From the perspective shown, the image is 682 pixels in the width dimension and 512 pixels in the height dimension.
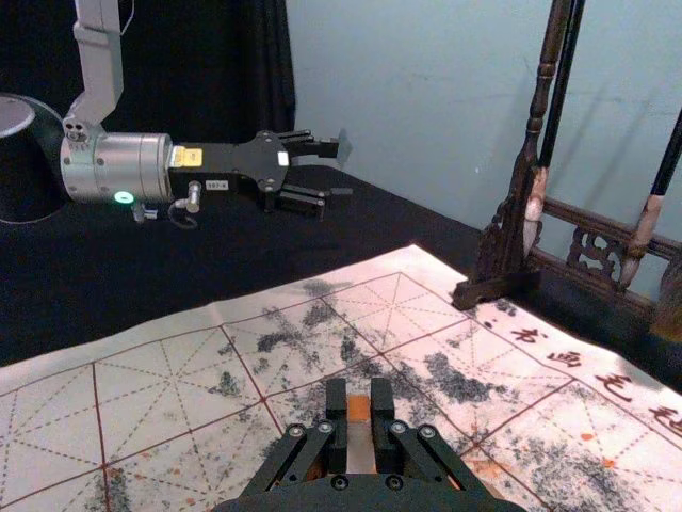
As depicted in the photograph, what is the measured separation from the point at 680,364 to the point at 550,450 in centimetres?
15.1

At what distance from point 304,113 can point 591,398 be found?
30.93 inches

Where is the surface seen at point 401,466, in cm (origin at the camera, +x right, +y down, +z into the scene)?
(2.0, 6.6, 13.1)

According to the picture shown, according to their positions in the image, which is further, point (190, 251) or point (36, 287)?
point (190, 251)

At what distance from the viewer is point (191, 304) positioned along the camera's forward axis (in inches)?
15.45

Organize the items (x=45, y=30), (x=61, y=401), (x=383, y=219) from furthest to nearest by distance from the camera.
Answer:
(x=45, y=30) > (x=383, y=219) > (x=61, y=401)

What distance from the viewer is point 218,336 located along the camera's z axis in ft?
1.14

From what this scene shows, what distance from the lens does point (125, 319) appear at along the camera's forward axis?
37.1 centimetres

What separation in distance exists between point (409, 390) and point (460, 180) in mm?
353

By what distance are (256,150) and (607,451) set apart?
1.079ft

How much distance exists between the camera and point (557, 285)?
419 mm

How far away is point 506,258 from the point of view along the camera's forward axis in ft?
1.24

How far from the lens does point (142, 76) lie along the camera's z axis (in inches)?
33.04

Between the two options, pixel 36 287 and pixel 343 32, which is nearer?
pixel 36 287

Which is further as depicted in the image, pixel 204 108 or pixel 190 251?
pixel 204 108

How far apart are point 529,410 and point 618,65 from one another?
0.32m

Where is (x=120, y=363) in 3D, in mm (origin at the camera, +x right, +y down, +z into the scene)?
(-166, 81, 317)

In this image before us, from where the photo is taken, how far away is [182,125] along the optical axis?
910 millimetres

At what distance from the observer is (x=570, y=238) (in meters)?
0.44

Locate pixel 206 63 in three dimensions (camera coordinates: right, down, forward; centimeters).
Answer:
(-28.0, -40.9, 88.5)

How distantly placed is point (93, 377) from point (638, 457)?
0.36 meters

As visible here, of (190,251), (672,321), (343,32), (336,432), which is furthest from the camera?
(343,32)

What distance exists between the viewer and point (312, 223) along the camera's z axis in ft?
1.89
